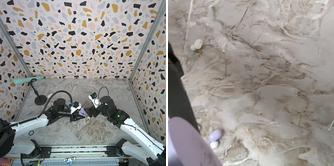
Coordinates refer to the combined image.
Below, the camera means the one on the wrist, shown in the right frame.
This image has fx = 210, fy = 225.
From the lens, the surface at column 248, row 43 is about 0.424 m away.
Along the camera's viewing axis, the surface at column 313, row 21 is 0.416 m out.
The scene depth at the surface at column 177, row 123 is 0.122 m.
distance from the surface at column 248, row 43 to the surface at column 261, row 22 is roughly 0.056 m
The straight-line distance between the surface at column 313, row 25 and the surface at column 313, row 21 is 0.009 m.
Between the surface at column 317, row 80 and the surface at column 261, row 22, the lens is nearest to the surface at column 317, row 80.
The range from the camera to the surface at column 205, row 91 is 0.397 m.
